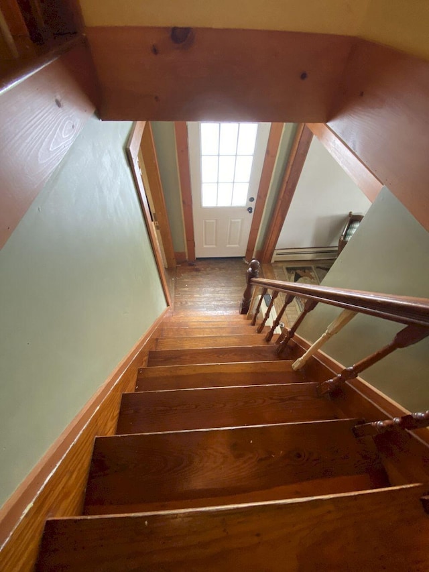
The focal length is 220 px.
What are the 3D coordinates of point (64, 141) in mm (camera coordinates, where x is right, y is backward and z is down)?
(-385, -567, -372)

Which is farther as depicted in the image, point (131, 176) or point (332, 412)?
point (131, 176)

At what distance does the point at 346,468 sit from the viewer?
75 cm

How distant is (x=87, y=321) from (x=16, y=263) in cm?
36

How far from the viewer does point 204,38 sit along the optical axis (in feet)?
2.11

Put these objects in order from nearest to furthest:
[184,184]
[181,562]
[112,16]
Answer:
[181,562] < [112,16] < [184,184]

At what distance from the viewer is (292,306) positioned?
3.06 metres

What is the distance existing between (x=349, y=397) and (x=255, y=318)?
4.57ft

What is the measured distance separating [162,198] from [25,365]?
2609mm

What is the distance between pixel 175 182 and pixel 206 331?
1896 mm

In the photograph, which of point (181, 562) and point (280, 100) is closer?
point (181, 562)

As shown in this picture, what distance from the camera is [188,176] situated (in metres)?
2.69

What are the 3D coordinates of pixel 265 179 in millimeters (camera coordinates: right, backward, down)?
(635, -2768, -1336)

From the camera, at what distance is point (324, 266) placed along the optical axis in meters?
3.57

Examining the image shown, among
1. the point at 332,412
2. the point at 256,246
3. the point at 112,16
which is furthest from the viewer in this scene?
the point at 256,246

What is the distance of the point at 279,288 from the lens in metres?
1.31

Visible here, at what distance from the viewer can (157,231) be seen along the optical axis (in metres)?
3.15

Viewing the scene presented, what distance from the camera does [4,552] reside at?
0.44 m

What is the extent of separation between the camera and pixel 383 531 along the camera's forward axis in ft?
1.77

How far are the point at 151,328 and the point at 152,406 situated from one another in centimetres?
82

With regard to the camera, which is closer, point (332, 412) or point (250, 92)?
point (250, 92)

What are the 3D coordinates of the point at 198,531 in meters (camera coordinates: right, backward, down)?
(-0.04, -0.53, 0.58)

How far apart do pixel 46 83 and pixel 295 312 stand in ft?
9.83
